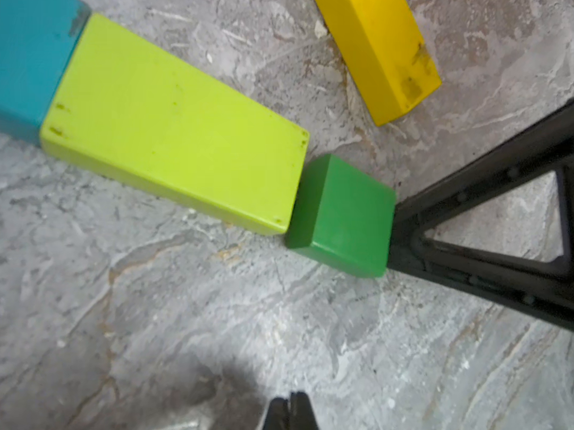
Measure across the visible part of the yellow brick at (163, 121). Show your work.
Real size ≈ 5.8 cm
Edge pixels: (62, 79), (298, 178)
Size in pixels = √((298 - 62)² + (178 - 79)²) = 256 px
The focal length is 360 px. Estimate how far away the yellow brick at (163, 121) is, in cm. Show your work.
Depth = focal length × real size / size in pixels = 360 × 5.8 / 256 = 8.2 cm
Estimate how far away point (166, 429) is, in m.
0.089
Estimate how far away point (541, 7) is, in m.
0.239
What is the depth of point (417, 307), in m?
0.141
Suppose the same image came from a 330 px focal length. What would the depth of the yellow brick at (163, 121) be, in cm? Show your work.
Depth = focal length × real size / size in pixels = 330 × 5.8 / 256 = 7.5 cm
